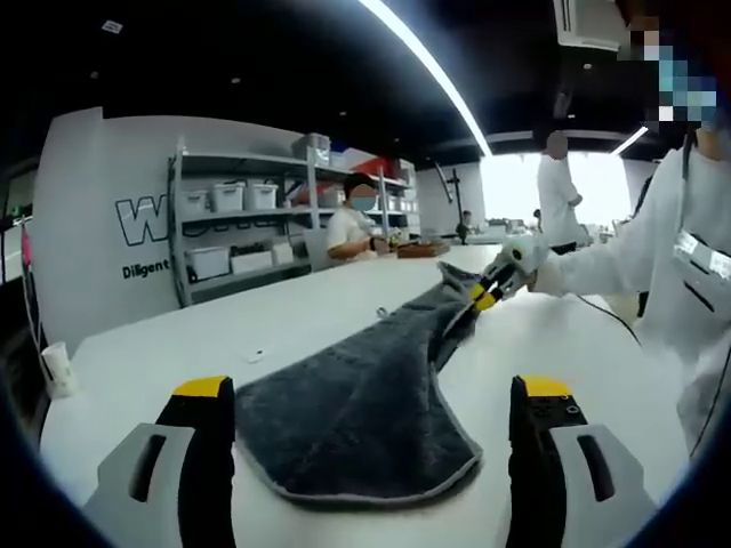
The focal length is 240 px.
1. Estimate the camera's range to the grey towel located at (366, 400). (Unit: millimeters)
221 mm.
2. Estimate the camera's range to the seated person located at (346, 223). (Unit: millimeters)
1653 mm.
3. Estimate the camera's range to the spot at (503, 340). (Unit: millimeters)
313 mm.
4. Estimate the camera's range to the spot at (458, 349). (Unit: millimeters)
316 mm.
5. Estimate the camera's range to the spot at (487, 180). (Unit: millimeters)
5520 mm.
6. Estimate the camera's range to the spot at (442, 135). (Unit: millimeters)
4439 mm.
